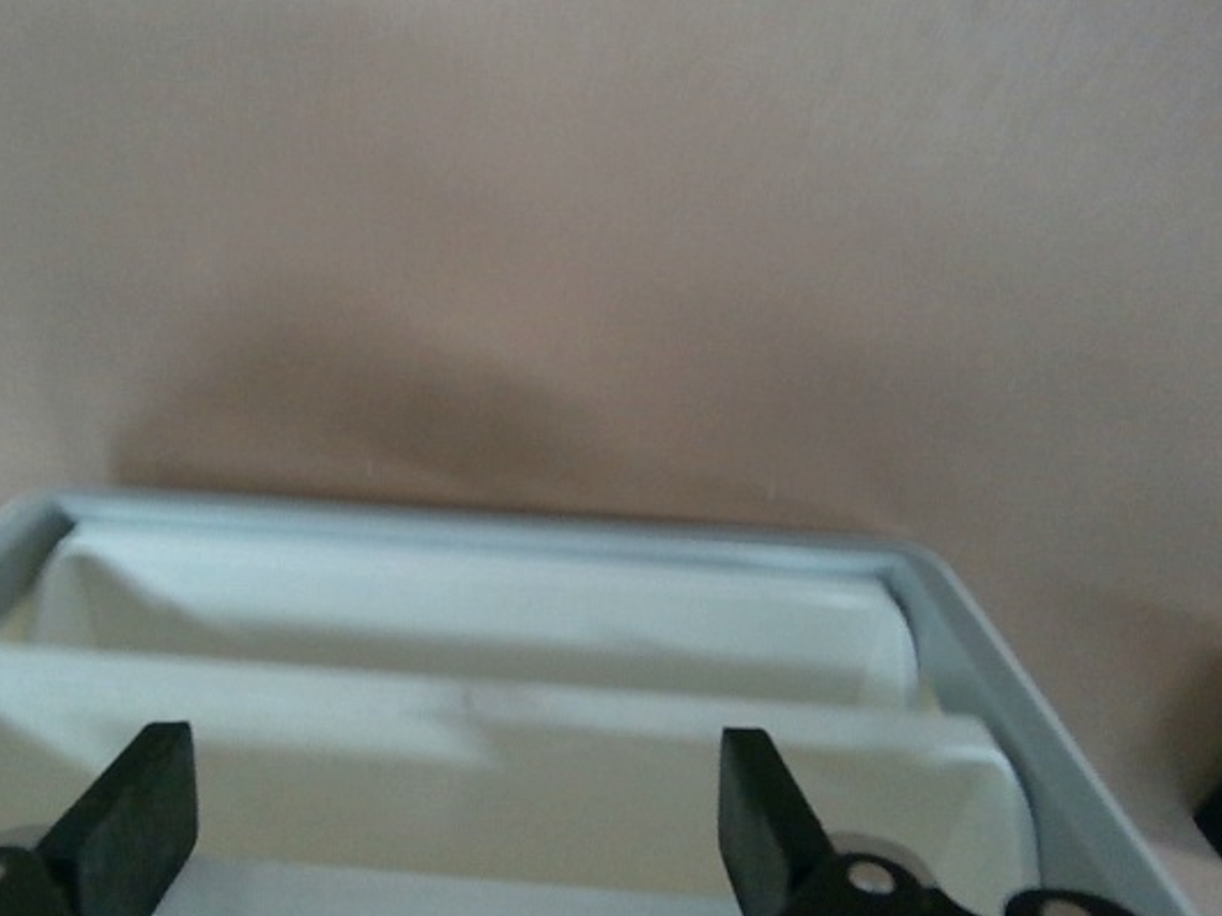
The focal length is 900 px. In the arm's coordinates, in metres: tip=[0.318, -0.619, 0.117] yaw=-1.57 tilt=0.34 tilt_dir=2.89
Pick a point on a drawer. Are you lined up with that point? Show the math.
Drawer: pixel (461, 735)
Going straight down, the gripper lands at: (514, 478)
Gap right in the picture ≈ -0.005 m
Gap up in the picture ≈ -0.019 m
Picture right, in the arm's axes = (cos(yaw), sin(yaw)) = (cos(-1.57), sin(-1.57)) = (0.001, -1.000)
Picture up, in the arm's axes = (-sin(yaw), cos(yaw)) = (1.000, 0.001)
Move = gap right · picture right + gap up · picture up = -0.005 · (0.001, -1.000) + (-0.019) · (1.000, 0.001) = (-0.019, 0.005) m
New position = tip + move = (0.318, -0.619) + (-0.019, 0.005) = (0.299, -0.614) m
Distance to move = √((-0.019)² + 0.005²) = 0.01965 m
Lined up (within 0.02 m)? 0.01965 < 0.02, so yes
